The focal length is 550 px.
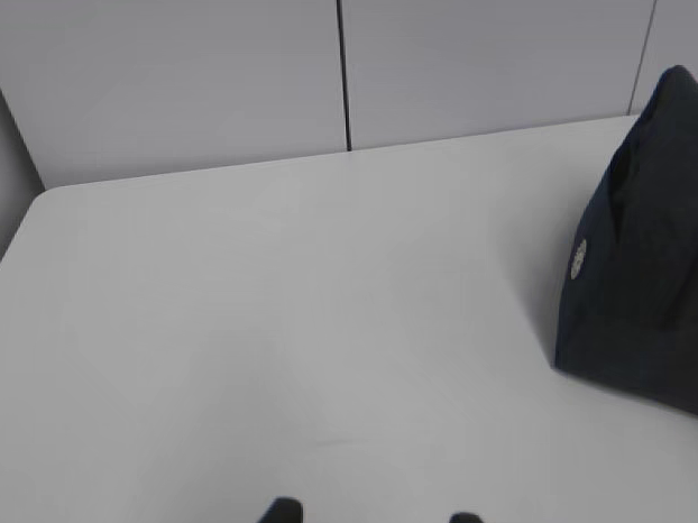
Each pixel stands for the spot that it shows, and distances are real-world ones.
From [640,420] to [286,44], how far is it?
46.0 centimetres

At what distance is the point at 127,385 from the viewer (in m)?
0.42

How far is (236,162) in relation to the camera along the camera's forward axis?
65.7 centimetres

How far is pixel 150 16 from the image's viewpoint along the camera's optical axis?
0.53m

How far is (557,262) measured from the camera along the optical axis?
488mm

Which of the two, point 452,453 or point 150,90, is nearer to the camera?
point 452,453

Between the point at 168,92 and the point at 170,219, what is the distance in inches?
5.55

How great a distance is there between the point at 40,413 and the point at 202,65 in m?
0.36

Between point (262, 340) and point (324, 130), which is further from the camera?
point (324, 130)

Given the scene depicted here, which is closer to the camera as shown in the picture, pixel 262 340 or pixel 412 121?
pixel 262 340

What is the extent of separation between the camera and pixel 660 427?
1.211 ft

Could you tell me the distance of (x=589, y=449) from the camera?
1.187ft

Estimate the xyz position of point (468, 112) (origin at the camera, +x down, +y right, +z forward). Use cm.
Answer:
(-17.8, 14.3, 65.5)

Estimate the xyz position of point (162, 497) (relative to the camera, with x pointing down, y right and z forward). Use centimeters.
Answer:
(14.8, -11.7, 35.6)

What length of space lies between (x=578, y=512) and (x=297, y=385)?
0.20 metres

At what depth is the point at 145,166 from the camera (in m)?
0.64

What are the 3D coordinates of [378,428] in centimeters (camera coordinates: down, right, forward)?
(11.3, 2.0, 38.0)

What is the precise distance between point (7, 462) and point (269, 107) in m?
0.41

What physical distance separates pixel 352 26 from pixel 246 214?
0.22 metres

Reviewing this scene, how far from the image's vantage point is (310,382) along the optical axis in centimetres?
40.8

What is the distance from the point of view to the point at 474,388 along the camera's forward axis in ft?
1.31
